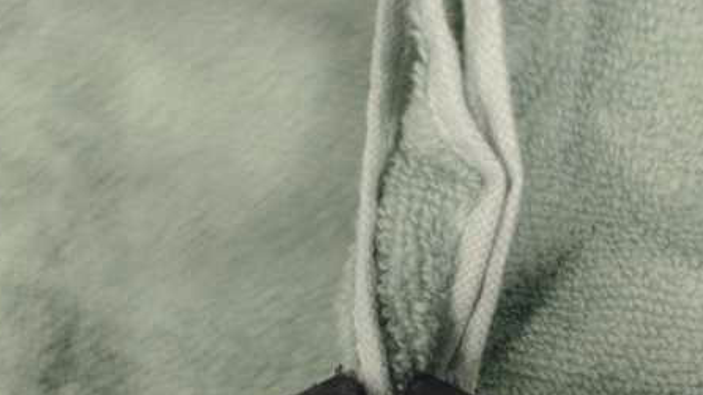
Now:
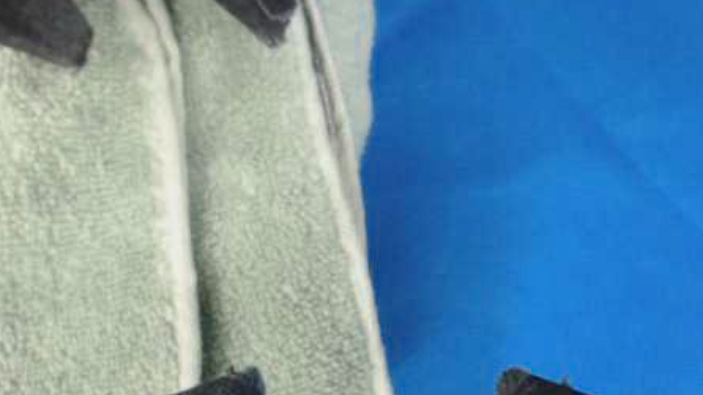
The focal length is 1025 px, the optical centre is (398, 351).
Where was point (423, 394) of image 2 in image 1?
out of view
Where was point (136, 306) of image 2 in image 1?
out of view
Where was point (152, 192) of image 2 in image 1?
out of view
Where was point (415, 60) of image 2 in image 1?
out of view
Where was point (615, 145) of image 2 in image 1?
out of view
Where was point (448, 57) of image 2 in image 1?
out of view
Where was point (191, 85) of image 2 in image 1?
out of view
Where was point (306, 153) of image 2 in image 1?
out of view
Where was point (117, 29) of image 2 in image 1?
out of view
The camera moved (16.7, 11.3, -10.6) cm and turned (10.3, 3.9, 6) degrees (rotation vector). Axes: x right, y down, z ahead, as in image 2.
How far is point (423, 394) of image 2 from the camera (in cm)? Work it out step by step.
Same point in image 1: out of view, so can't triangulate
Estimated depth ≈ 30.9 cm
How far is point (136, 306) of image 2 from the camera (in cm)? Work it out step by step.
Same point in image 1: out of view, so can't triangulate
Estimated depth ≈ 26.1 cm
